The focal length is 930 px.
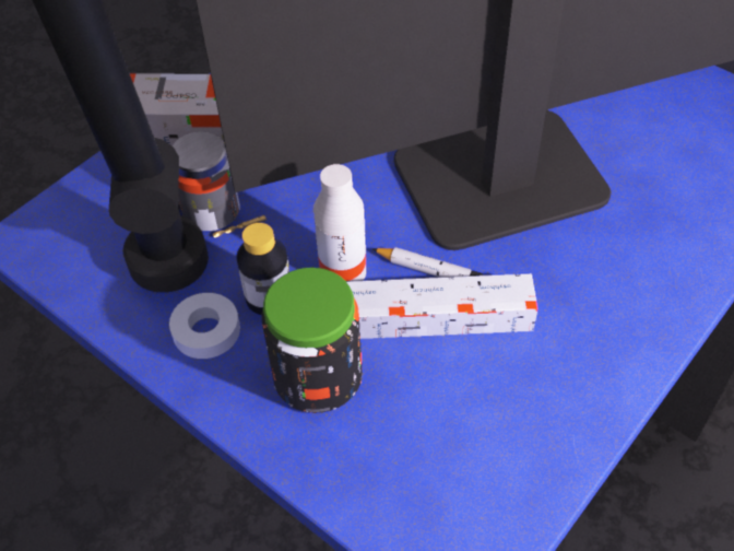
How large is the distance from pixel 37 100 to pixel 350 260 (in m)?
1.723

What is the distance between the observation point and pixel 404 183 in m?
1.082

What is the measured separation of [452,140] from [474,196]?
3.68 inches

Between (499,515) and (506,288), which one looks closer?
(499,515)

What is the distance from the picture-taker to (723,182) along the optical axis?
1.080 metres

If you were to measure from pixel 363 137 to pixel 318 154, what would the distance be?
0.162 feet

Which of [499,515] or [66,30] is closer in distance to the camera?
[66,30]

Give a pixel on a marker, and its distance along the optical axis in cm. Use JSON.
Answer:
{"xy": [425, 264], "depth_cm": 99.6}

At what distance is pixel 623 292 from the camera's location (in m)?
0.986

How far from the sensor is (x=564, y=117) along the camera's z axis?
3.783 feet

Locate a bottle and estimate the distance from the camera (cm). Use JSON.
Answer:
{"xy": [260, 264], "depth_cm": 91.9}

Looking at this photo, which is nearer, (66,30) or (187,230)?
(66,30)

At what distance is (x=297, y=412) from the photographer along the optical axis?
35.74 inches

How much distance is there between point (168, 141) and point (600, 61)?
19.18 inches

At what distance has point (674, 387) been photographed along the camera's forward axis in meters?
1.702

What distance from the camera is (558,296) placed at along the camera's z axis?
3.230ft

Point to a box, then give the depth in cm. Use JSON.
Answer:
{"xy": [446, 305], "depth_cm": 93.2}

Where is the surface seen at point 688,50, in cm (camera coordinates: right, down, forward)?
(35.8, -25.0, 102.6)

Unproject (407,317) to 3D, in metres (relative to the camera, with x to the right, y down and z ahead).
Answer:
(0.041, 0.042, 0.931)

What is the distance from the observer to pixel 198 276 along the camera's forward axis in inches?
39.54
